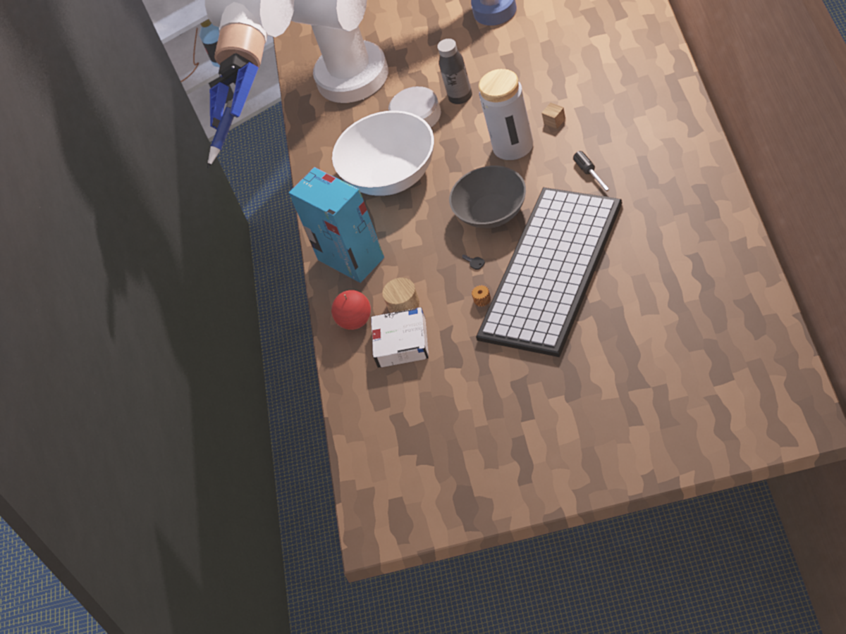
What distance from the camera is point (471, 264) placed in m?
2.17

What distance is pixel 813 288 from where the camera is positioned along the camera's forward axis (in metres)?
1.91

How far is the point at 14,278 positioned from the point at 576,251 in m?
0.82

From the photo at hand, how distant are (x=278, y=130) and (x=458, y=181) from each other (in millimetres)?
1682

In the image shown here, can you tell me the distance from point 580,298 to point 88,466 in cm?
74.3

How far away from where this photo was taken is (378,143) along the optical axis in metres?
2.35

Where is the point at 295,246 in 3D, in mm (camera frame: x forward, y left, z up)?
(3546, 323, 177)

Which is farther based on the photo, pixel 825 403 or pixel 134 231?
pixel 134 231

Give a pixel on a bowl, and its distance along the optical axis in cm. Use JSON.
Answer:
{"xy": [488, 196], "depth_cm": 224.3}

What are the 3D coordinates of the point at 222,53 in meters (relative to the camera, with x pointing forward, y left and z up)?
(2.205, 0.315, 0.413)

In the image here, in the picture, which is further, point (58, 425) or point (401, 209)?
point (401, 209)

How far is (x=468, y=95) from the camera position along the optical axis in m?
2.39

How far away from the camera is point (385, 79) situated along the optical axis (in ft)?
8.09

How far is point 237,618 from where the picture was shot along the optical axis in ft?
8.21

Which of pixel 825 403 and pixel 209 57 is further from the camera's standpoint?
pixel 209 57

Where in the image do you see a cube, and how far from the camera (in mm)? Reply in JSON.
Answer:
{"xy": [553, 115], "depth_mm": 2290}

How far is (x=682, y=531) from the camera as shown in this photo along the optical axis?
2835 mm

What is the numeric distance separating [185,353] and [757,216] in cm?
110.1

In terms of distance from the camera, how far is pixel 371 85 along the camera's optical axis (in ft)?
8.00
